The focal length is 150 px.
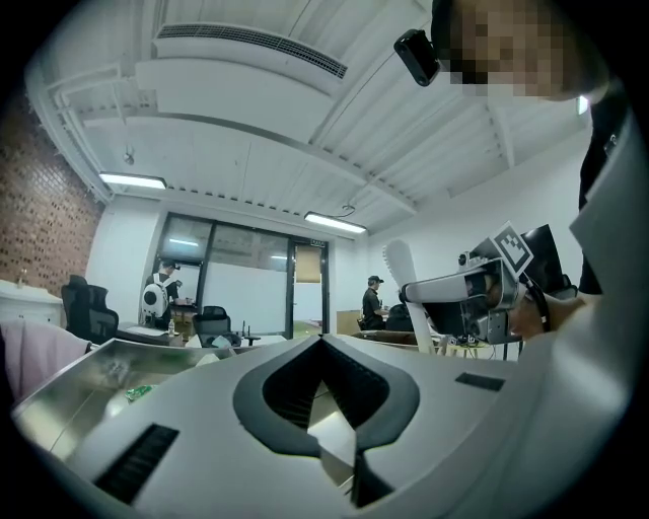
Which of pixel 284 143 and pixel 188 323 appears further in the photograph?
pixel 188 323

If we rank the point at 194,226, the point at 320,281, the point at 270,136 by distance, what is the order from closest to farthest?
the point at 270,136 < the point at 194,226 < the point at 320,281

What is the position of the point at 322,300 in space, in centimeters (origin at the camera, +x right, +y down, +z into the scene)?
(-2.0, 94.1, 343.1)

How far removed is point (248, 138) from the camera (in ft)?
4.103

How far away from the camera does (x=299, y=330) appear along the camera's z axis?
2964 mm

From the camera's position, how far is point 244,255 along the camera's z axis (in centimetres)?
278.3

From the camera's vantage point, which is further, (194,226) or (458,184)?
(194,226)

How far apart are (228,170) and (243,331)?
262.8cm

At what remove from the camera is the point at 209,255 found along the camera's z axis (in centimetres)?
242.8

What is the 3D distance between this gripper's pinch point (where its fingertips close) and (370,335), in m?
0.880

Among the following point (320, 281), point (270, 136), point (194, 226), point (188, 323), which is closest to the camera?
point (270, 136)

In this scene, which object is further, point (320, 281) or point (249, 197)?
point (320, 281)

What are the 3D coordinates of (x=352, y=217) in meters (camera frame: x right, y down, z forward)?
(0.625, -0.927, 3.255)

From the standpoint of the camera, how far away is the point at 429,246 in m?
2.451

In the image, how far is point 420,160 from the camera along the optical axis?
1733 millimetres

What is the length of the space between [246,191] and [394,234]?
3.038 metres

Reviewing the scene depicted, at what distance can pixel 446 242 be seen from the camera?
218.8 centimetres

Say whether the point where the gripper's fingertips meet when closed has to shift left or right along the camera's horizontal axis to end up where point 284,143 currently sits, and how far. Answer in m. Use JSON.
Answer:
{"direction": "left", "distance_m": 0.430}

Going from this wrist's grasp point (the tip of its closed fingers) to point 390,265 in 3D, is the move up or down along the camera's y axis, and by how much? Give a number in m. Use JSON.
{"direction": "up", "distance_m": 0.046}

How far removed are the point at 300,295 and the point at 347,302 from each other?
108.7cm

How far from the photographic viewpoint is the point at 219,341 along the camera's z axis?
46.51 inches

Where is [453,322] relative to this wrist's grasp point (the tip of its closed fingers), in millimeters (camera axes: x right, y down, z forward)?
(176, 37, 60)

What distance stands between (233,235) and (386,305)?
135.14 inches

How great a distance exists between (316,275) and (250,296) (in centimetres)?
150.9

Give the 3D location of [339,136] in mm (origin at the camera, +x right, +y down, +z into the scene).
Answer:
(185, -1493, 1550)

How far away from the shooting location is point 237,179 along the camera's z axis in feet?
6.739

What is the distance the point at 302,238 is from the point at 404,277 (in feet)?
11.296
